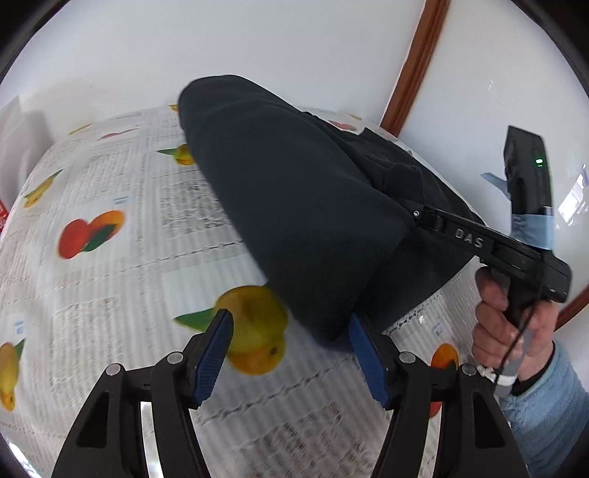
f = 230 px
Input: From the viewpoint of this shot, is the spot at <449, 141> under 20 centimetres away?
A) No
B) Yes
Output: A
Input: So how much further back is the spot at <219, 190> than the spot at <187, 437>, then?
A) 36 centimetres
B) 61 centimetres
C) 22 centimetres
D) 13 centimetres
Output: D
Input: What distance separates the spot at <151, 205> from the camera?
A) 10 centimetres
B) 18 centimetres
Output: B
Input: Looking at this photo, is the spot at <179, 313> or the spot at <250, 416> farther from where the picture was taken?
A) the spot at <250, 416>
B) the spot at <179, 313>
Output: B
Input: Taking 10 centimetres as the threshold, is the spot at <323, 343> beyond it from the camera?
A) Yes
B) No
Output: A
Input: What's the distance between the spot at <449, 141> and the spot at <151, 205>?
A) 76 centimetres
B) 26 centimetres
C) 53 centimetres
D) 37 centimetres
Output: A
